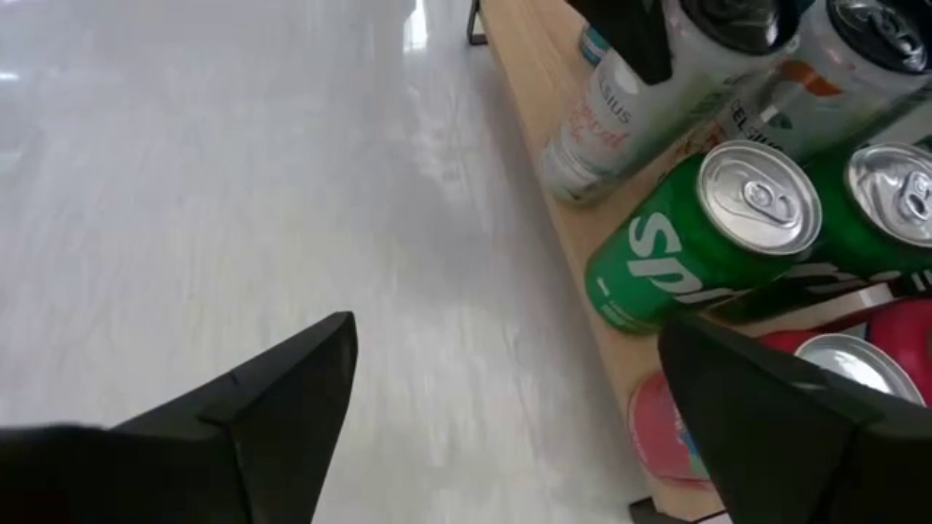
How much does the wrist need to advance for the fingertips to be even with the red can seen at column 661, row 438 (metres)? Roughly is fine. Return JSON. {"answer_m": 0.10}
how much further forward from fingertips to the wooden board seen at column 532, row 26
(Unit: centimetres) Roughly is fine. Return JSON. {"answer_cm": 33}
